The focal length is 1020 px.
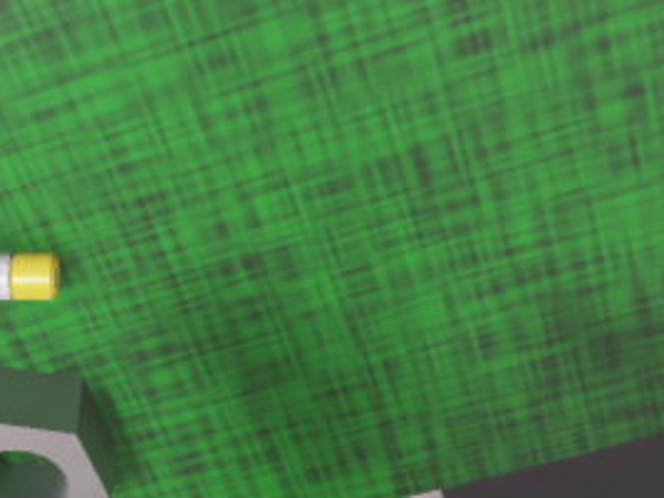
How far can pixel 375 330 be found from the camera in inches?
10.06

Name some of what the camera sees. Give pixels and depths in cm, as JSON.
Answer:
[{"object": "nut", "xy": [13, 486], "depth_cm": 25.8}]

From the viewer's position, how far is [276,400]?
264 millimetres

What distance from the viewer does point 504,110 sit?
8.97 inches

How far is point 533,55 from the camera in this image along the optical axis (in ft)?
0.73
